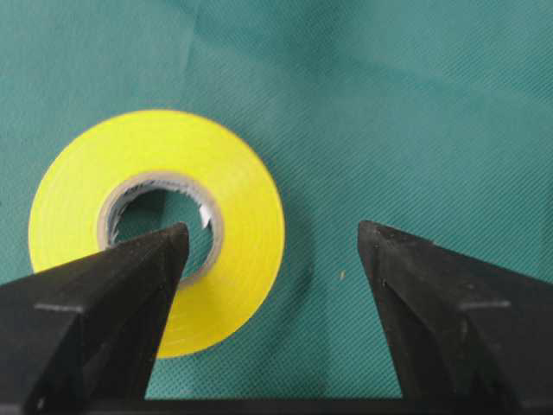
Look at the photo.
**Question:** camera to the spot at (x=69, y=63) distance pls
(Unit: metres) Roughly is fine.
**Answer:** 0.19

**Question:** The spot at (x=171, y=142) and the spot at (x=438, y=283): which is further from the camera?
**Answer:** spot at (x=171, y=142)

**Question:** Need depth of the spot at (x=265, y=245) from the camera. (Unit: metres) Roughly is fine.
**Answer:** 0.17

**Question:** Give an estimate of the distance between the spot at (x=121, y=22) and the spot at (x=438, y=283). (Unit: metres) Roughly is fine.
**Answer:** 0.15

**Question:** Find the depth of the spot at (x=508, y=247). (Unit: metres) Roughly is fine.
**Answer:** 0.20

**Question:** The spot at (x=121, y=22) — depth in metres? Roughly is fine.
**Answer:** 0.19

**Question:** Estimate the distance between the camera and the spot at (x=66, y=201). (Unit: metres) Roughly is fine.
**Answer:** 0.16

